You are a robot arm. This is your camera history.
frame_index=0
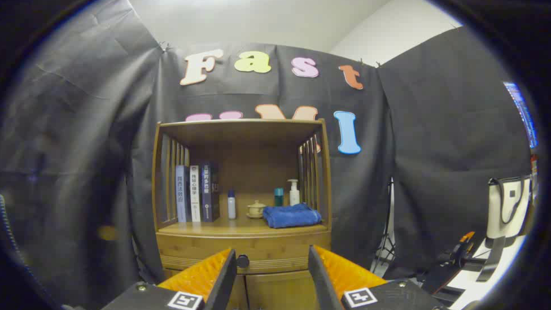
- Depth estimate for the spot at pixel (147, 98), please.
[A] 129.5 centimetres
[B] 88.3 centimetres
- [B]
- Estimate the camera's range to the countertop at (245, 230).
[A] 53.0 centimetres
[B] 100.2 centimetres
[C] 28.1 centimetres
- [A]
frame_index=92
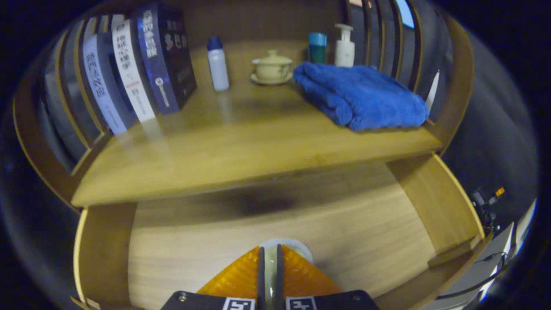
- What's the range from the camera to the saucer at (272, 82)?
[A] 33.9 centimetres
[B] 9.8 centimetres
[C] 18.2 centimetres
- [A]
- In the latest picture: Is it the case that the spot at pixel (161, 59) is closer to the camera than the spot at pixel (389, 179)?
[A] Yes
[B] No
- [A]
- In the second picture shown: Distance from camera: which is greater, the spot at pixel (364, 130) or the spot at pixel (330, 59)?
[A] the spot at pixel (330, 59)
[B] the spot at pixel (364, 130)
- [A]
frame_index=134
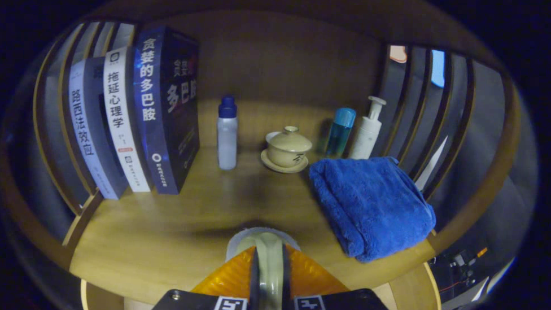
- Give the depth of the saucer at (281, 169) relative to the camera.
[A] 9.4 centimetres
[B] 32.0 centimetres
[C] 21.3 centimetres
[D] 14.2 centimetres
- [B]
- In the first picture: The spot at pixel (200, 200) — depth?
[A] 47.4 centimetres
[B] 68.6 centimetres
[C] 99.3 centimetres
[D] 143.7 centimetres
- [B]
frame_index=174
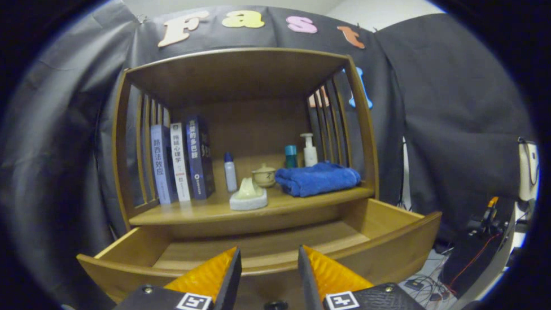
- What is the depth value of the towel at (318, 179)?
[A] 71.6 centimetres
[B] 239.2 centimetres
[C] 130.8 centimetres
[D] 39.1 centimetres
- [D]
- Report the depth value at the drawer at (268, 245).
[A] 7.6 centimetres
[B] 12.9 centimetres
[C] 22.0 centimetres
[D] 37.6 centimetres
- [D]
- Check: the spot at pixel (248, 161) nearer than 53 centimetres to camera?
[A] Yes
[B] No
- [B]
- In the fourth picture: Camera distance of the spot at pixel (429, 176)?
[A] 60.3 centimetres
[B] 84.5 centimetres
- [B]
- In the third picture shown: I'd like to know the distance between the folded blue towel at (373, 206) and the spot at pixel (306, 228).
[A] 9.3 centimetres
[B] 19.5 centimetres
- [A]
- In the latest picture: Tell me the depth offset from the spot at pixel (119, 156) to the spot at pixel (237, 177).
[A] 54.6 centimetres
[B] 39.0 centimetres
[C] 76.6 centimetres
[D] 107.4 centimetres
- [B]
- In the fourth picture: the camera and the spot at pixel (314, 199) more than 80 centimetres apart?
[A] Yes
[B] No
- [B]
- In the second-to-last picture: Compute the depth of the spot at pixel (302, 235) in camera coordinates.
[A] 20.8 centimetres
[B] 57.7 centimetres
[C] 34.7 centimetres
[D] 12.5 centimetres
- [A]
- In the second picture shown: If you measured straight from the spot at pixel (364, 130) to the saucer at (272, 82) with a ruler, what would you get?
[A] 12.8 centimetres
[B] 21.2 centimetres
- [B]
